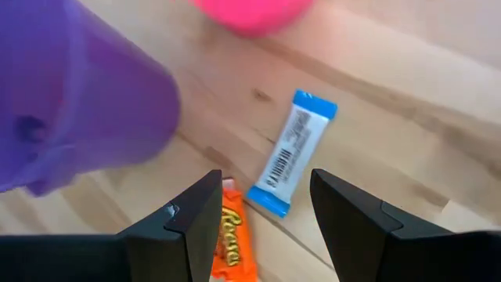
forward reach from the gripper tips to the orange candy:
2.3 inches
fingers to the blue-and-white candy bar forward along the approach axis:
3.4 inches
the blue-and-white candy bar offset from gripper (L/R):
right 1.0 inches
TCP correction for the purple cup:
left 4.1 inches, up 1.1 inches
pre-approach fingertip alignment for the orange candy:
left 0.9 inches, down 3.4 inches
